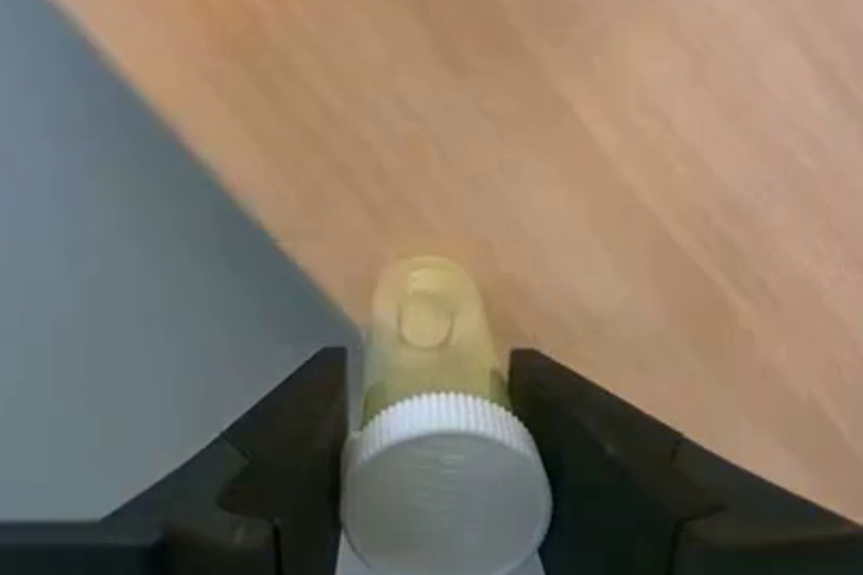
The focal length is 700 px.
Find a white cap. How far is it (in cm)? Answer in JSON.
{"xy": [443, 477], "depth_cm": 7.9}
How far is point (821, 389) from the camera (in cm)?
15.2
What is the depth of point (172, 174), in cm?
19.5
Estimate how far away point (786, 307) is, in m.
0.153
